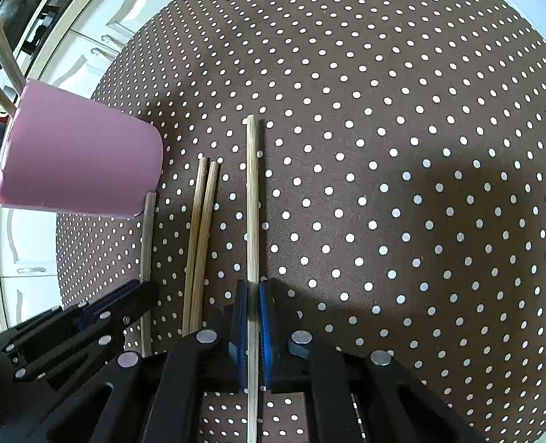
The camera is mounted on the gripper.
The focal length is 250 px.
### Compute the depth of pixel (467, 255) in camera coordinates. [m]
Its depth is about 0.078 m.

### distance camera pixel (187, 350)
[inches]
Depth: 2.7 in.

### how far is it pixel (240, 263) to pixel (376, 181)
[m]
Around 0.073 m.

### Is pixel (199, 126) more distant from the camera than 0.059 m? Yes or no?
yes

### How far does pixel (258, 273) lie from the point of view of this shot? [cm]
I'd estimate 11.5 cm.

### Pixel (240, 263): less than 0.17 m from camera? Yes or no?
yes

